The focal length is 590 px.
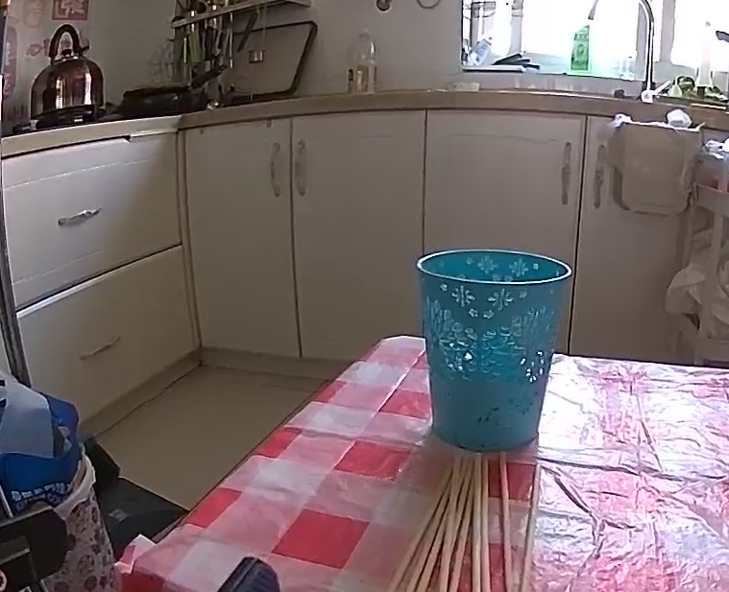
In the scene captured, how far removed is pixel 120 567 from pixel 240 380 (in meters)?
1.347

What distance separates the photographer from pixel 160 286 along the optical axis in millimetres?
1654

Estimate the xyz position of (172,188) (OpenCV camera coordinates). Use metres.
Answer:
(-0.573, -0.324, 1.661)

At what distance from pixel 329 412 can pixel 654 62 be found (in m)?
1.640

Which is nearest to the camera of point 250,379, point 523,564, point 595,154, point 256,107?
point 523,564

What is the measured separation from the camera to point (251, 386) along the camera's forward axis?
5.548ft

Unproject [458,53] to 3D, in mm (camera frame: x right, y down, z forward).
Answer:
(261, -798, 1804)

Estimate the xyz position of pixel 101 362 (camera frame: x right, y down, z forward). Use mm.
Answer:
(-702, 141, 1444)

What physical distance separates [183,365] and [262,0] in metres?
1.227

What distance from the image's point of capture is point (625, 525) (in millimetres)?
379

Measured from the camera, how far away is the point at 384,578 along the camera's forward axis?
0.353m

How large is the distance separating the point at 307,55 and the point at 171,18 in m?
0.589

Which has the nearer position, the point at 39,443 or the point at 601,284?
the point at 39,443

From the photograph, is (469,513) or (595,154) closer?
(469,513)

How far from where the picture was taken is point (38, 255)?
4.060 ft

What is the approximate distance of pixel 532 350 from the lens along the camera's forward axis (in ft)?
1.563

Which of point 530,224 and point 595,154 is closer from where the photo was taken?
point 595,154

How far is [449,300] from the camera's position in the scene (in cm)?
47.4

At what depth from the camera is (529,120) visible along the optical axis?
126.6 cm

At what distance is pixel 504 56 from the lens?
1815mm

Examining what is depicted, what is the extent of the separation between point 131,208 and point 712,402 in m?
1.449

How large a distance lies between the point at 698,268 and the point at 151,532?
1.182m

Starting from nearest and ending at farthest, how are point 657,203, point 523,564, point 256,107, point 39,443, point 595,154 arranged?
point 523,564 → point 39,443 → point 657,203 → point 595,154 → point 256,107
